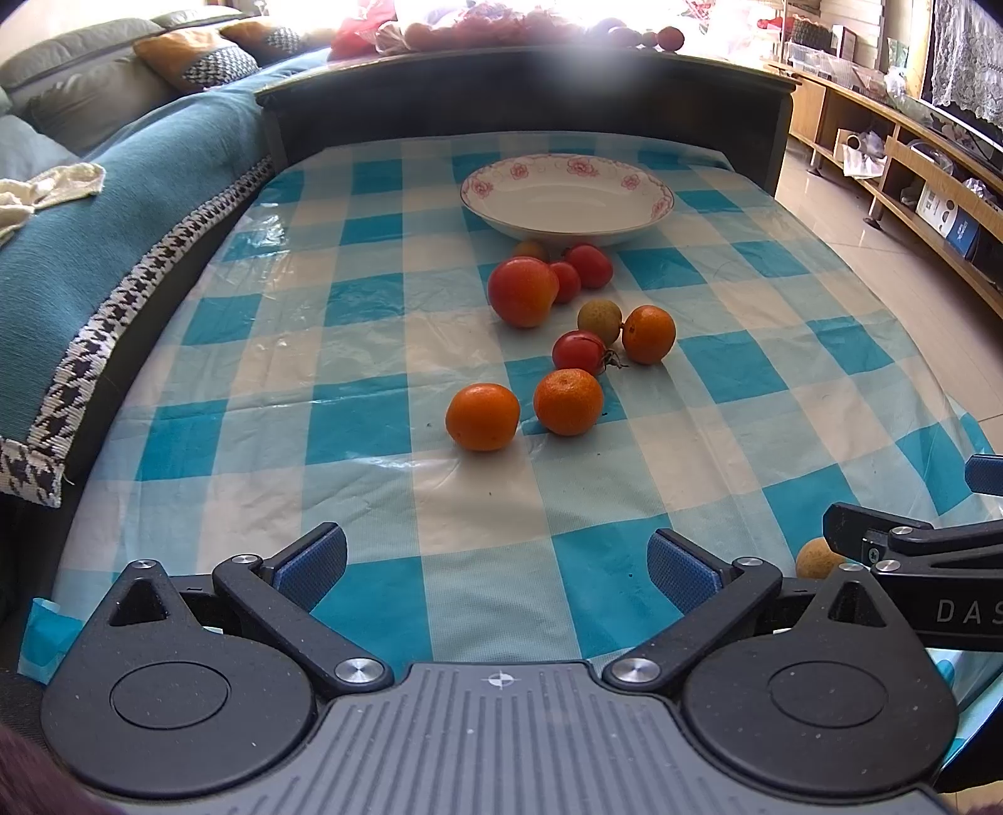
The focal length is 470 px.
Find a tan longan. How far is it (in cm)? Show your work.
Location: (599, 320)
Edges: (582, 306), (619, 330)
Apparent span = √((619 − 582)² + (330 − 306)²) = 44 px
Real span ≈ 2.6 cm
Depth = focal length × real span ÷ apparent span = 470 × 2.6 ÷ 44 = 27.8 cm
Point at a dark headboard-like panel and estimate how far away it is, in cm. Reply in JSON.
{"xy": [521, 94], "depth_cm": 42.0}
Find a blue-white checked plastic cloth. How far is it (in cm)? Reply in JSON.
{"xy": [351, 427], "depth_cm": 23.9}
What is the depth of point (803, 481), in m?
0.206
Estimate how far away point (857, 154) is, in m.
0.972
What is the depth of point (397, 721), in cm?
4.7
